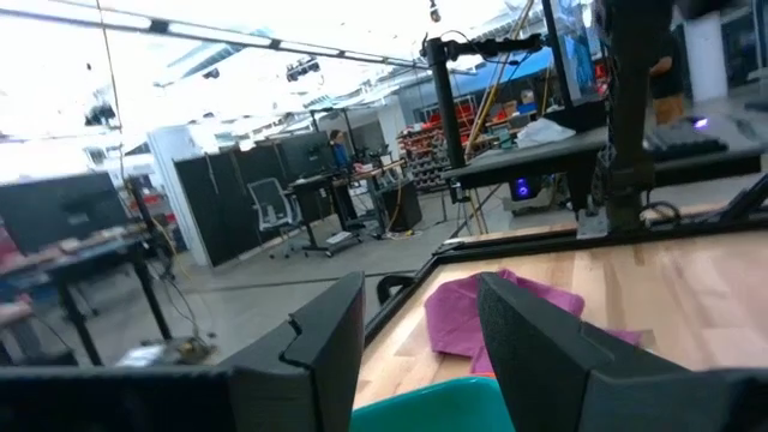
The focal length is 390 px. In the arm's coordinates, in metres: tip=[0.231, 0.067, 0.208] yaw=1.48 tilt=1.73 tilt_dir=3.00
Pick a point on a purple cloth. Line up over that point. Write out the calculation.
Purple cloth: at (454, 330)
Spot straight below the gripper: below the image
Error right in the image ≈ 0.019 m
Error up in the image ≈ 0.383 m
Image right, in the arm's axes = (cos(yaw), sin(yaw)) = (cos(1.48), sin(1.48)) = (0.091, 0.996)
Image up, in the arm's axes = (-sin(yaw), cos(yaw)) = (-0.996, 0.091)
Move = error right × image right + error up × image up = 0.019 × (0.091, 0.996) + 0.383 × (-0.996, 0.091) = (-0.380, 0.054) m
New position = tip + move = (0.231, 0.067) + (-0.380, 0.054) = (-0.149, 0.121) m
Length of the move = √((-0.380)² + 0.054²) = 0.384 m
Lined up before moving (within 0.02 m)? 0.384 ≥ 0.02, so no
